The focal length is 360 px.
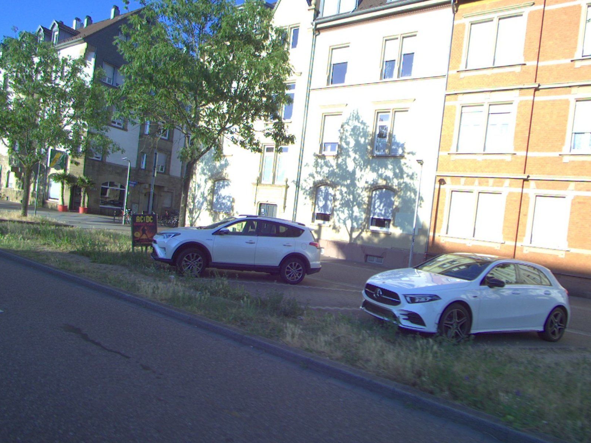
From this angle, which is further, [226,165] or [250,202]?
[226,165]

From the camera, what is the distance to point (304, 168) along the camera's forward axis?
20.1 metres

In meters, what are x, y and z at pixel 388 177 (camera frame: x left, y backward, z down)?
(-4.50, -17.38, -2.04)

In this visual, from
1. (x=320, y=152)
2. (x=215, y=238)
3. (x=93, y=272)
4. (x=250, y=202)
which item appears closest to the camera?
(x=93, y=272)

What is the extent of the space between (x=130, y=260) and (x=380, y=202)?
12.0m

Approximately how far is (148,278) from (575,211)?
14.7 m

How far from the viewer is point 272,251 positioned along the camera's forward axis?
961 centimetres

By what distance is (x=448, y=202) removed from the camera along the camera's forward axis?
15612 millimetres

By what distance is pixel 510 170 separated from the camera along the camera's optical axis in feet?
47.0

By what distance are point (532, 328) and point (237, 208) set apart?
18.5 meters

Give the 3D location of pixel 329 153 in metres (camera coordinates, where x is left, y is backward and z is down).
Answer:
(-1.86, -19.61, -3.52)

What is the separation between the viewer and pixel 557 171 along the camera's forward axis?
1351cm

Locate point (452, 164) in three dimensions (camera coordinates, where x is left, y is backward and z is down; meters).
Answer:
(-6.89, -15.61, -2.39)

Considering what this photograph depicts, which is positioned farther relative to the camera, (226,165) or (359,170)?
(226,165)

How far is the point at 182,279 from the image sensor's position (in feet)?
26.4

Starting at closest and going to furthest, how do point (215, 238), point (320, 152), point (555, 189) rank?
point (215, 238) < point (555, 189) < point (320, 152)

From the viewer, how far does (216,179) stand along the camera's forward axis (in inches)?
949

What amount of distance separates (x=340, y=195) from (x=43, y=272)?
13.6 metres

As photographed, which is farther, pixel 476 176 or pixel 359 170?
pixel 359 170

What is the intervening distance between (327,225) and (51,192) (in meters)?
31.7

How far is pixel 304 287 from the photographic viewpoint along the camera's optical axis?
32.0 ft

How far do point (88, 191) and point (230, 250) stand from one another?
1257 inches

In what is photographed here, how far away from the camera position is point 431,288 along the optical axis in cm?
555
